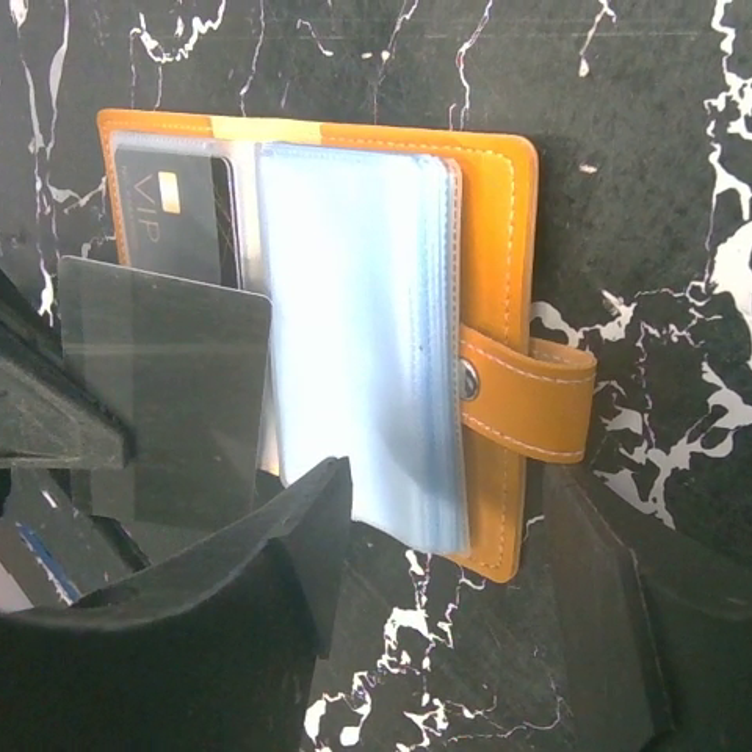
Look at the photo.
Fingertips to the black VIP card near x=174, y=187: how far? Answer in millimetres. No need to be exact.
111
